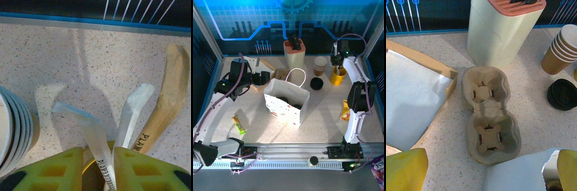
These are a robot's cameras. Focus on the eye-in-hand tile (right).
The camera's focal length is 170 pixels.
Is the empty cardboard cup carrier at [487, 114] beyond where the jaws end up after a 3.6 inches advance along their pointing direction? Yes
Sideways adjustment for the empty cardboard cup carrier at [487, 114]? Left 0.4 inches
